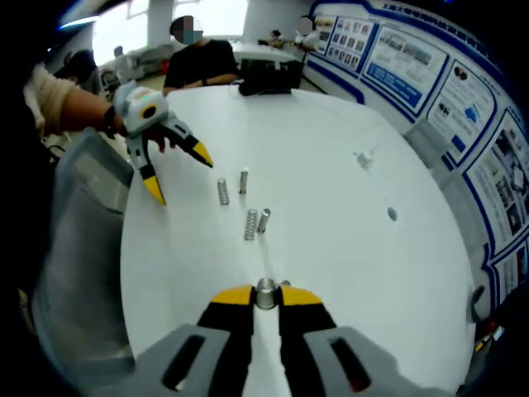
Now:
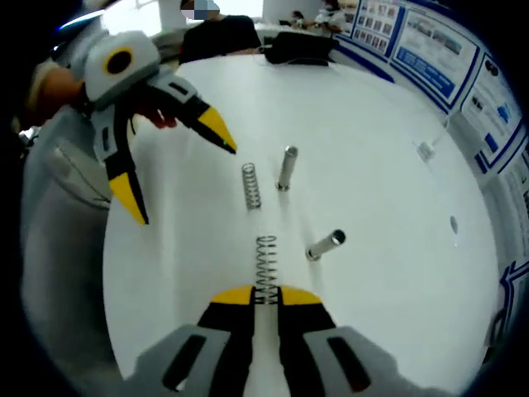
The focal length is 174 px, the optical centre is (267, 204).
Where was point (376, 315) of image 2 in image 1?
[311, 273]
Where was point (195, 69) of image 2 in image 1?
[181, 98]
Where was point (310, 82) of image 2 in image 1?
[271, 111]
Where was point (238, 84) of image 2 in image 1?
[215, 116]
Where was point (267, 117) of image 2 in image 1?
[235, 144]
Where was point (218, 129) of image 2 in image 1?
[204, 154]
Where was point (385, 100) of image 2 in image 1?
[338, 121]
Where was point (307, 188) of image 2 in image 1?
[258, 191]
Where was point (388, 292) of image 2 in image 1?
[319, 258]
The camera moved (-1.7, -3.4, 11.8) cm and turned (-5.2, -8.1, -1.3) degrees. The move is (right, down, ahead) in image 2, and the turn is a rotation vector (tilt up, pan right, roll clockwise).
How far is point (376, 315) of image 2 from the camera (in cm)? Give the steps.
Same point in image 1: (311, 273)
Lens distortion: too large to triangulate
Depth ~ 13.5 cm
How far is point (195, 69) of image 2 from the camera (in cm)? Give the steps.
Same point in image 1: (181, 98)
Lens distortion: too large to triangulate
Depth ~ 37.7 cm
